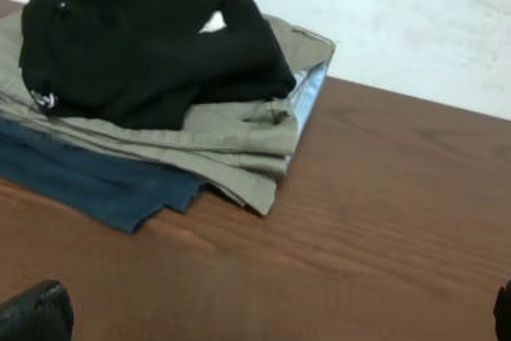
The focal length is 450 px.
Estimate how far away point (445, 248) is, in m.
0.373
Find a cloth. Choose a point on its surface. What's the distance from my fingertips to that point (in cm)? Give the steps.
Where the fingertips would meet: pixel (281, 303), depth ~ 9.5 cm
Cloth: pixel (121, 64), depth ~ 32.9 cm
Ahead = object depth - fingertip depth = 32.9 - 9.5 = 23.4 cm
Right of the fingertips ~ -12.0 cm
Down from the fingertips ~ -9.2 cm
Straight-line distance = sqrt(ahead**2 + right**2 + down**2) = sqrt(23.4**2 + (-12.0)**2 + (-9.2)**2) = 27.9 cm
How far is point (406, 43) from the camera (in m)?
0.577
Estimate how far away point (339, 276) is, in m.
0.322
